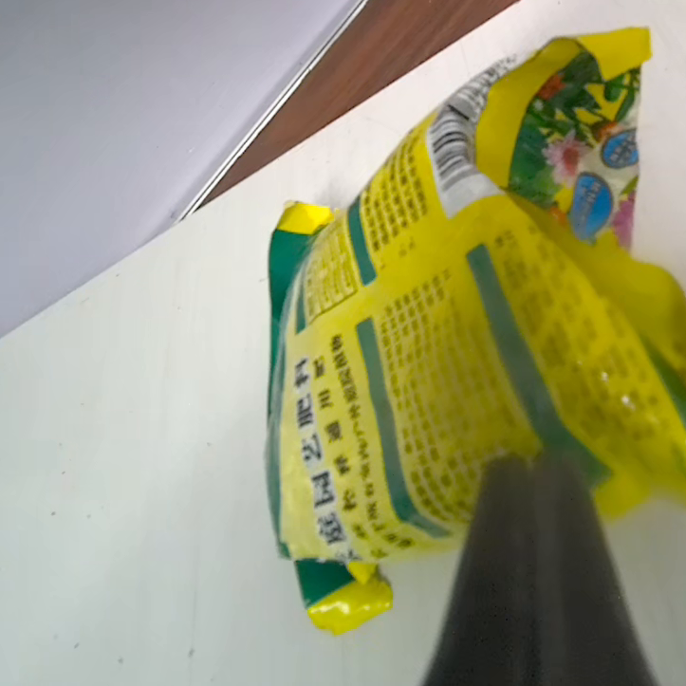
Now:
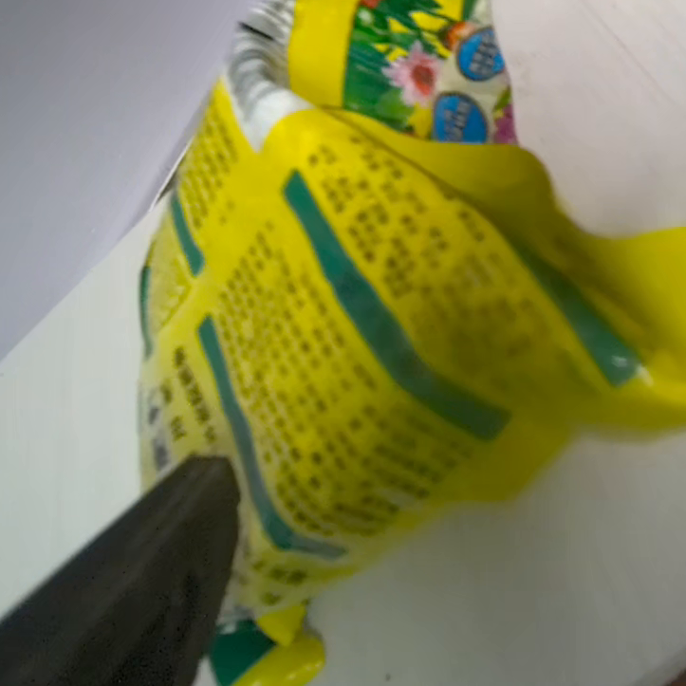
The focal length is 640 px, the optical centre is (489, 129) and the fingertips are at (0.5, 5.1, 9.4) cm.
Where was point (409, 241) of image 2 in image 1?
[567, 326]
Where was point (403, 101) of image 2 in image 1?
[553, 178]
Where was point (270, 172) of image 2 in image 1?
[459, 236]
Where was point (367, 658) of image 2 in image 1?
[427, 611]
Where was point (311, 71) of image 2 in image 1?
[491, 148]
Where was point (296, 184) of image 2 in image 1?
[481, 255]
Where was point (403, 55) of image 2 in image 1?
[560, 139]
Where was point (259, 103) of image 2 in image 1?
[460, 181]
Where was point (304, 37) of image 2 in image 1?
[489, 118]
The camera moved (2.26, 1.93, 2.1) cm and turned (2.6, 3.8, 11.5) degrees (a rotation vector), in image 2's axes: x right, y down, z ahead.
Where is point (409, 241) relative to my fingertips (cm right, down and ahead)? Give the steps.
Same point in image 1: (567, 326)
Lens distortion: small
Without the rotation = (567, 326) rotated by (-2.6, -3.8, -11.5) degrees = (566, 341)
Disparity in x = 566 − 409 = 157 px
Pixels from centre = 566 − 489 = 77 px
Depth = (focal length × move right − pixels from centre × move ahead) ÷ disparity = (640 × 2.26 − 77 × 2.1) ÷ 157 = (1446.4 − 161.7) ÷ 157 = 1284.7 ÷ 157 = 8.2 cm
Right of the camera = (x − centre x) × depth ÷ focal length = (409 − 489) × 8.2 ÷ 640 = -1.0 cm
Down from the camera = (y − centre y) × depth ÷ focal length = (241 − 129) × 8.2 ÷ 640 = 1.4 cm
From the fingertips = (right, down, depth) − fingertips = (-1.0, 1.4, 8.2) − (0.5, 5.1, 9.4) = (-1.5, -3.7, -1.2) cm
Between the fingers? no
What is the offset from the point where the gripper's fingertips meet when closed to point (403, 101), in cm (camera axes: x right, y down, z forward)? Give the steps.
Same point in image 1: (553, 178)
Lens distortion: small
Without the rotation = (553, 178) rotated by (-2.6, -3.8, -11.5) degrees = (522, 197)
Disparity in x = 522 − 403 = 119 px
Pixels from centre = 522 − 489 = 33 px
Depth = (focal length × move right − pixels from centre × move ahead) ÷ disparity = (640 × 2.26 − 33 × 2.1) ÷ 119 = (1446.4 − 69.3) ÷ 119 = 1377.1 ÷ 119 = 11.6 cm
Right of the camera = (x − centre x) × depth ÷ focal length = (403 − 489) × 11.6 ÷ 640 = -1.6 cm
Down from the camera = (y − centre y) × depth ÷ focal length = (101 − 129) × 11.6 ÷ 640 = -0.5 cm
From the fingertips = (right, down, depth) − fingertips = (-1.6, -0.5, 11.6) − (0.5, 5.1, 9.4) = (-2.1, -5.6, 2.2) cm
Between the fingers? no
